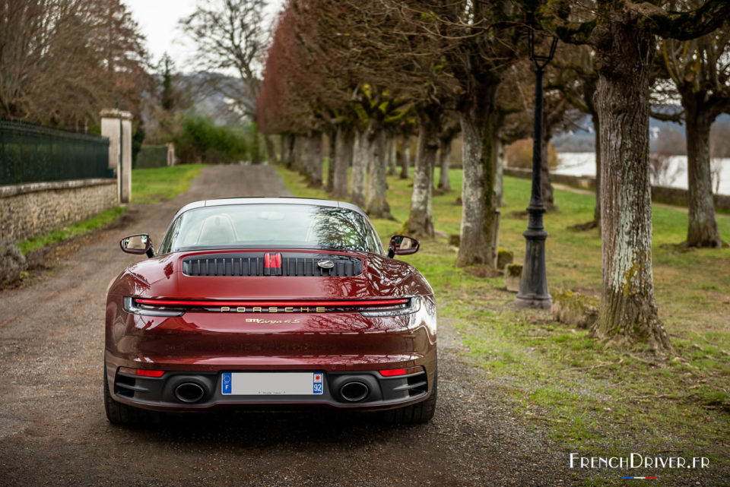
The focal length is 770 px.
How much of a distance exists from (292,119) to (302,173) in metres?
11.3

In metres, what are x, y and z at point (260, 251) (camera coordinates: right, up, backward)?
(-0.63, -0.05, -4.66)

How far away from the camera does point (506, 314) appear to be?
991 centimetres

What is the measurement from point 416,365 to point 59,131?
18184 millimetres

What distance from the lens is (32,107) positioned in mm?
25609

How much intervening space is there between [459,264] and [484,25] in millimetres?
4971

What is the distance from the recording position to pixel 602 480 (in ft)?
13.3

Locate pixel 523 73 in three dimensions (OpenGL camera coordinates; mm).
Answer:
(4731, 5082, -22969)

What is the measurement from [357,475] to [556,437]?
146 cm

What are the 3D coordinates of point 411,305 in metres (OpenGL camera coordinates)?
(0.27, -0.36, -4.46)

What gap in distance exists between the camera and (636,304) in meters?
7.71

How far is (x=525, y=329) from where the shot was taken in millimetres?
8891

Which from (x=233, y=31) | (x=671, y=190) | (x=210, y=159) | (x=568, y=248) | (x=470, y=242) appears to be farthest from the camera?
(x=210, y=159)

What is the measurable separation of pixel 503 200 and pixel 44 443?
114 feet

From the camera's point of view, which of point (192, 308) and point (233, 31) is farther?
point (233, 31)

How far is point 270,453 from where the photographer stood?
170 inches

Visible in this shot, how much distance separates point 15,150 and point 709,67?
15.7 m

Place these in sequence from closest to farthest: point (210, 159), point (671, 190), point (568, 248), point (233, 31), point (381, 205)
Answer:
1. point (568, 248)
2. point (381, 205)
3. point (671, 190)
4. point (233, 31)
5. point (210, 159)

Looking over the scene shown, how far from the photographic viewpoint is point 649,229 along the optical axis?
7797mm

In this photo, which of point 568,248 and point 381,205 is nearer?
point 568,248

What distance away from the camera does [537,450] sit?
14.8 ft

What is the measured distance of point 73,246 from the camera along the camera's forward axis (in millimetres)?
16312

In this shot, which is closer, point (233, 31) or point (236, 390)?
point (236, 390)
